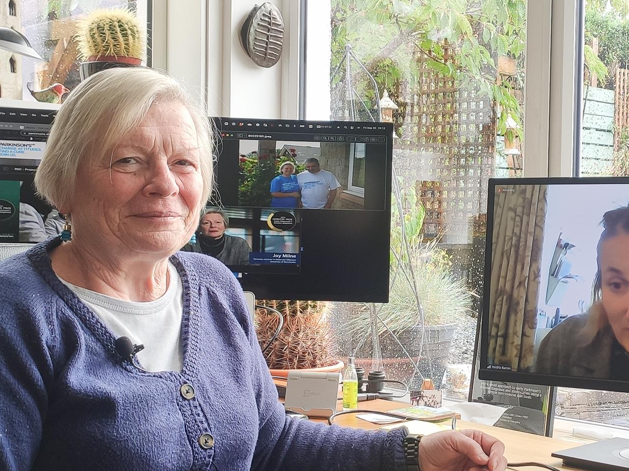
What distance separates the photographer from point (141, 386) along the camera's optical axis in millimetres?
1202

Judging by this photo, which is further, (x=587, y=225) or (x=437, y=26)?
(x=437, y=26)

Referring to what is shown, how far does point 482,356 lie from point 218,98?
1.35 metres

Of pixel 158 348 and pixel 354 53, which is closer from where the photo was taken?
pixel 158 348

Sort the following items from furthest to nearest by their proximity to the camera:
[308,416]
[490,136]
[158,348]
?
[490,136]
[308,416]
[158,348]

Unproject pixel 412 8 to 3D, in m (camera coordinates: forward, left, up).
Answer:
(2.24, -0.26, 0.60)

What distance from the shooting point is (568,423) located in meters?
1.90

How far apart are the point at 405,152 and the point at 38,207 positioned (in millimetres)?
941

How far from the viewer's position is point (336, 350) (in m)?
2.38

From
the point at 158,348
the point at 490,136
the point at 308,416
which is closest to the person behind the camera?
the point at 158,348

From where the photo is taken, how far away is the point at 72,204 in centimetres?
133

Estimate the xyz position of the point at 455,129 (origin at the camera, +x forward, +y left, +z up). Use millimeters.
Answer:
(2152, -354, 267)

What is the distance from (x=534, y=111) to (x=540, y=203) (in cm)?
52

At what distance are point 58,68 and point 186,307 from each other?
52.5 inches

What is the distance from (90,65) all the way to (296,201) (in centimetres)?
76

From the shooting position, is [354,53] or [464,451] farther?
[354,53]

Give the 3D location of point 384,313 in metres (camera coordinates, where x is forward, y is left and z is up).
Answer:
(2.29, -0.19, -0.21)

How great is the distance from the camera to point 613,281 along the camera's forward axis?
1.42m

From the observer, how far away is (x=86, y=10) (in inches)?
98.7

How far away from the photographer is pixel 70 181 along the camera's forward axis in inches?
51.3

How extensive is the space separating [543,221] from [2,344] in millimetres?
915

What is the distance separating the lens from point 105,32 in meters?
2.24

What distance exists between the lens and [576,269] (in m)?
1.46
